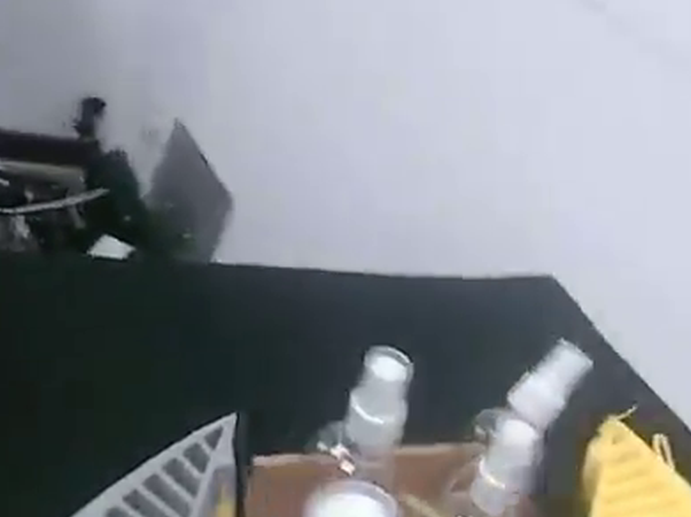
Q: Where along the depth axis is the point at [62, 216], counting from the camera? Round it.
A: I'd say 214 centimetres.
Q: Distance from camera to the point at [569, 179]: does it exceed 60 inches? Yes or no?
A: No.
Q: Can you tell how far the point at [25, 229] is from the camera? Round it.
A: Looks like 210 centimetres.
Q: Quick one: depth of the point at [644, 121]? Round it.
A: Close to 80 centimetres.
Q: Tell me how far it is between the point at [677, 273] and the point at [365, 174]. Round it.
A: Somewhere around 52 centimetres.
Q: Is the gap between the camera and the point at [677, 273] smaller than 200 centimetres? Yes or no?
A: Yes.
